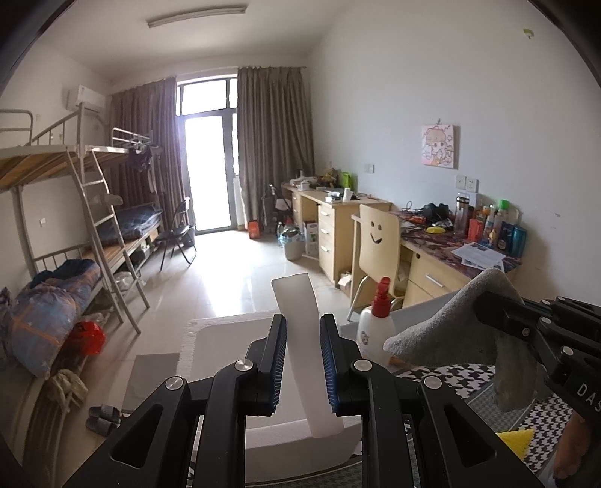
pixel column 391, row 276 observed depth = 114.1 cm
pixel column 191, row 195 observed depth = 326.8 cm
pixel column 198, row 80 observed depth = 254.7 cm
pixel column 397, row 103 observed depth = 146.1 cm
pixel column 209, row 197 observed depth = 342.5 cm
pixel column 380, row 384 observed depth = 6.7 cm
